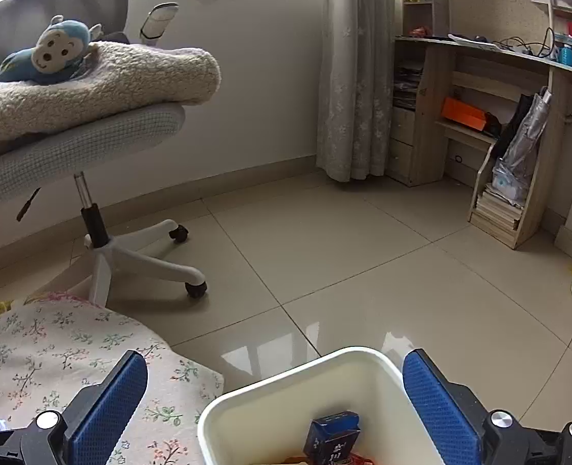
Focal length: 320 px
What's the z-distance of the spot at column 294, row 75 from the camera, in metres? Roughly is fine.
1.34 m

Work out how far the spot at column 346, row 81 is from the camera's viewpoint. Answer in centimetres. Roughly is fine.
115 cm

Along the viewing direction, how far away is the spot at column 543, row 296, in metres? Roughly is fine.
0.75 m

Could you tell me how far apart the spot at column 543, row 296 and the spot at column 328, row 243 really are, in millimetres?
764 mm

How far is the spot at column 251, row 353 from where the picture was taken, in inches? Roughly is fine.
26 in

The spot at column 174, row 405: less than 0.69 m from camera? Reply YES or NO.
YES

